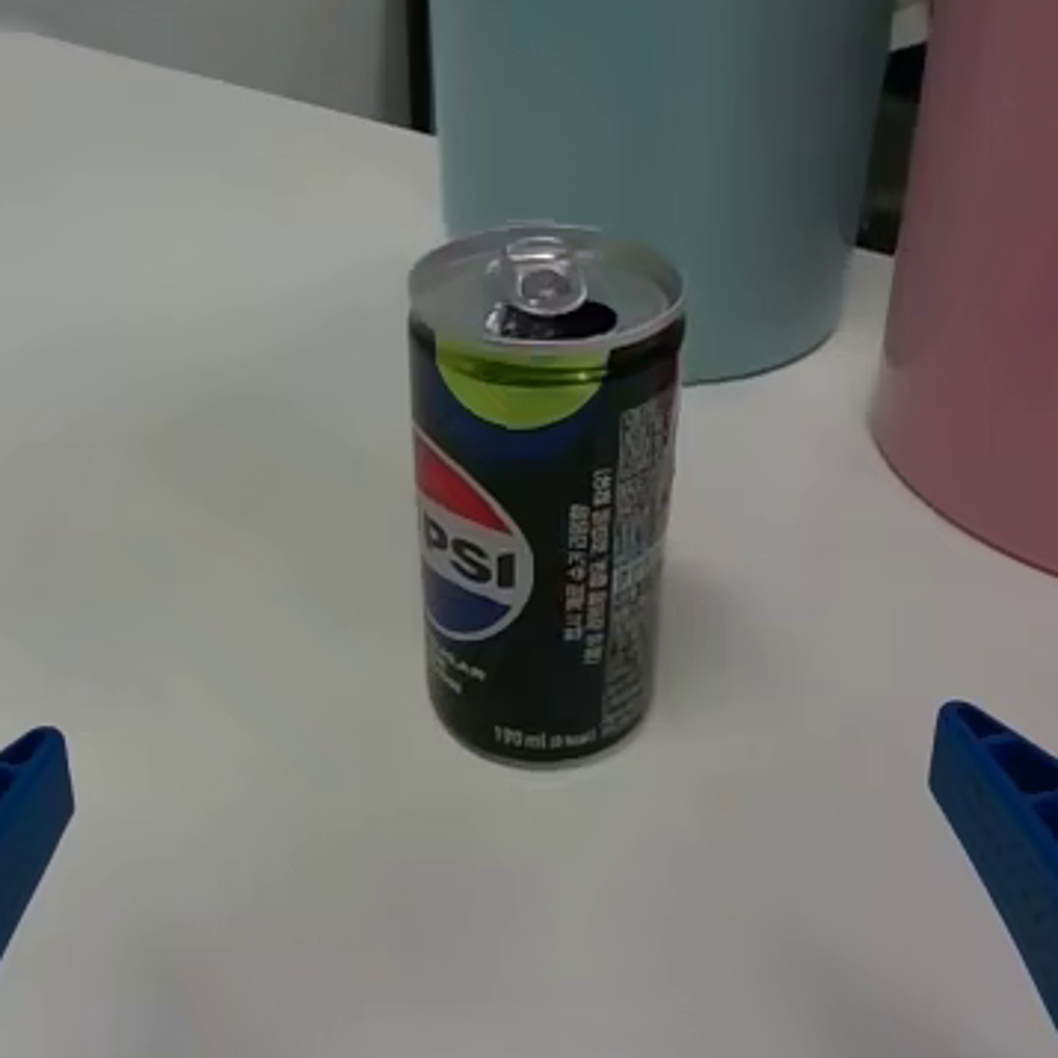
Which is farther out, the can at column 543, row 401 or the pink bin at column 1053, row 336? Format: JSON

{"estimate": "pink bin"}

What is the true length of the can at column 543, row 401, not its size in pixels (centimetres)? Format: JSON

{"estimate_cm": 11.2}

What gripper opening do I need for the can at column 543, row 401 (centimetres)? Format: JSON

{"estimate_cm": 4.8}

